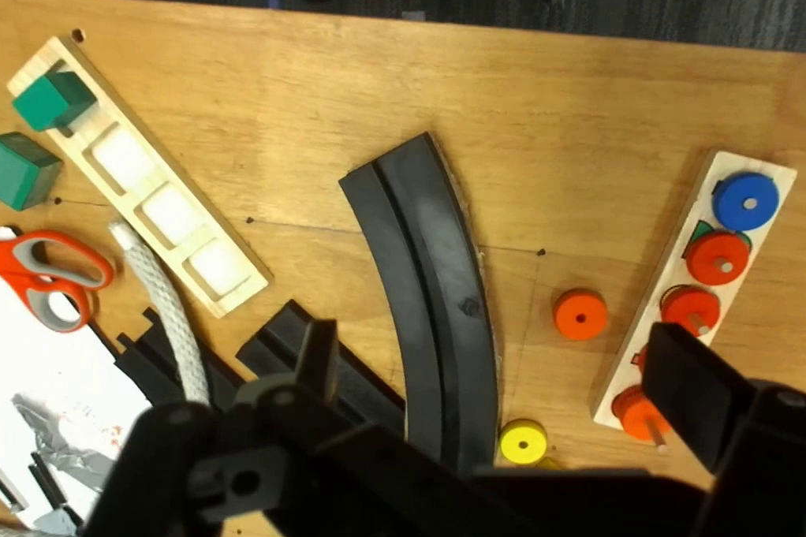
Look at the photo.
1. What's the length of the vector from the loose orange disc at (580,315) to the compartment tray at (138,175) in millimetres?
338mm
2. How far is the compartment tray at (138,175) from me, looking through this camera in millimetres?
421mm
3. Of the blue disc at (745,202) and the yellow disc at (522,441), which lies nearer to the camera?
the blue disc
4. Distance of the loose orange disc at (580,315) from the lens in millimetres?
423mm
